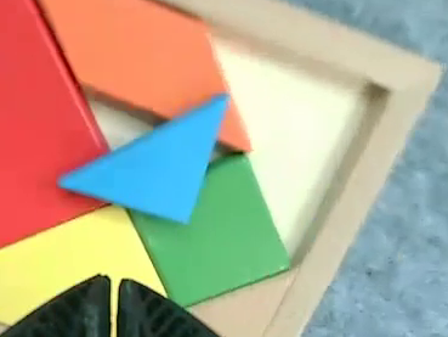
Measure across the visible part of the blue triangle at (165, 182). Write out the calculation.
Physical span ≈ 2.6 cm
Edge pixels: (141, 136), (186, 223)
Span in the image = sqrt((186 - 141)^2 + (223 - 136)^2) = 98 px
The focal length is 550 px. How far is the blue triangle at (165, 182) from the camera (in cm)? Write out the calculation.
Depth = focal length * physical span / span in the image = 550 * 2.6 / 98 = 14.6 cm
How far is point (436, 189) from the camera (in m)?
0.153
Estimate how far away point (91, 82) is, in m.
0.138
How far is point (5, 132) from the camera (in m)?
0.143
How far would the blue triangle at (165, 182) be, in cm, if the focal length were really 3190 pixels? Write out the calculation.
Depth = focal length * physical span / span in the image = 3190 * 2.6 / 98 = 84.6 cm
